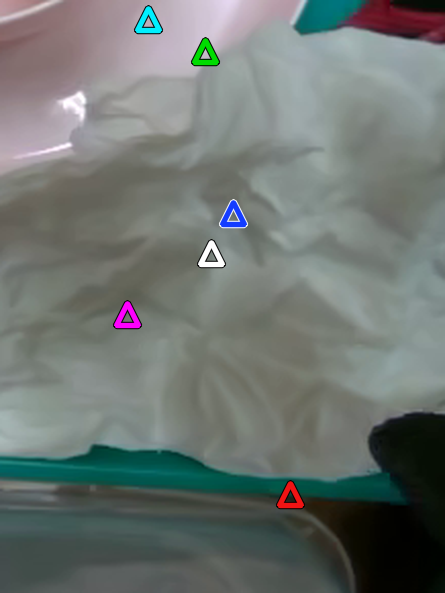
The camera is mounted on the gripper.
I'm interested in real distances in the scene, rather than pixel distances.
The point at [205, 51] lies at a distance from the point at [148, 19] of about 1.8 cm.
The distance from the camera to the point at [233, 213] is 13.4 cm.
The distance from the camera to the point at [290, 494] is 17.9 cm.
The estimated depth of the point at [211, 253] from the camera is 13.7 cm.
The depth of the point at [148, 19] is 17.0 cm.
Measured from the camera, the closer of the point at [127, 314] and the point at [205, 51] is the point at [127, 314].
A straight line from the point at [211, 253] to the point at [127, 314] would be 2.3 cm long.
